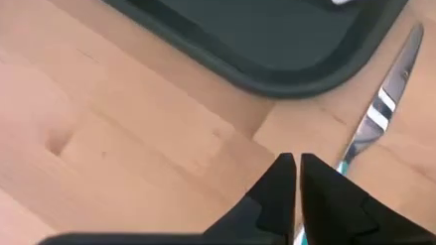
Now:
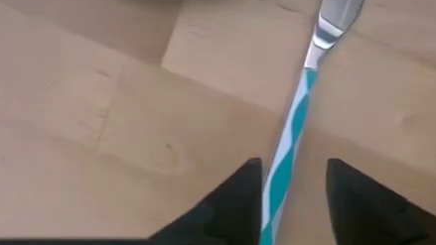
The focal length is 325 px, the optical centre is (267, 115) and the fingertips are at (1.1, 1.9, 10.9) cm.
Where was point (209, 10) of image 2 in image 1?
[290, 111]
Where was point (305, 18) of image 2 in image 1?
[348, 128]
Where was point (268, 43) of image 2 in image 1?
[322, 138]
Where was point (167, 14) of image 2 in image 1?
[264, 108]
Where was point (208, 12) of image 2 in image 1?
[289, 112]
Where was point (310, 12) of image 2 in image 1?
[352, 125]
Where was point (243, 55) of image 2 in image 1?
[305, 142]
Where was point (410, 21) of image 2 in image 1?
[414, 145]
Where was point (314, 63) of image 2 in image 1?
[348, 158]
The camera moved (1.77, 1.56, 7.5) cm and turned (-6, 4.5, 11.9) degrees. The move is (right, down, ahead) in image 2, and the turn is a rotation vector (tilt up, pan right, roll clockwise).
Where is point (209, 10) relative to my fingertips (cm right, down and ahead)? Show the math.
Match in image 1: (290, 111)
Lens distortion: small
With the camera's turn undone = (290, 111) rotated by (6, -4.5, -11.9) degrees = (260, 75)
Parallax in y = 75 - 10 = 65 px
Pixels from centre = 75 - 115 = -40 px
Depth = (focal length * move down - pixels from centre * move ahead) / parallax = (325 * 1.56 - (-40) * 7.5) / 65 = (507 - (-300)) / 65 = 807 / 65 = 12.4 cm
Right of the camera = (x - centre x) * depth / focal length = (209 - 267) * 12.4 / 325 = -2.2 cm
Down from the camera = (y - centre y) * depth / focal length = (10 - 115) * 12.4 / 325 = -4.0 cm
From the fingertips = (right, down, depth) - fingertips = (-2.2, -4.0, 12.4) - (1.1, 1.9, 10.9) = (-3.3, -5.9, 1.5) cm
Between the fingers? no
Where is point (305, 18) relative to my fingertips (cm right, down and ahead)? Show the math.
Match in image 1: (348, 128)
Lens distortion: small
With the camera's turn undone = (348, 128) rotated by (6, -4.5, -11.9) degrees = (319, 80)
Parallax in y = 80 - 18 = 62 px
Pixels from centre = 80 - 115 = -35 px
Depth = (focal length * move down - pixels from centre * move ahead) / parallax = (325 * 1.56 - (-35) * 7.5) / 62 = (507 - (-262.5)) / 62 = 769.5 / 62 = 12.4 cm
Right of the camera = (x - centre x) * depth / focal length = (305 - 267) * 12.4 / 325 = 1.4 cm
Down from the camera = (y - centre y) * depth / focal length = (18 - 115) * 12.4 / 325 = -3.7 cm
From the fingertips = (right, down, depth) - fingertips = (1.4, -3.7, 12.4) - (1.1, 1.9, 10.9) = (0.3, -5.6, 1.5) cm
Between the fingers? no
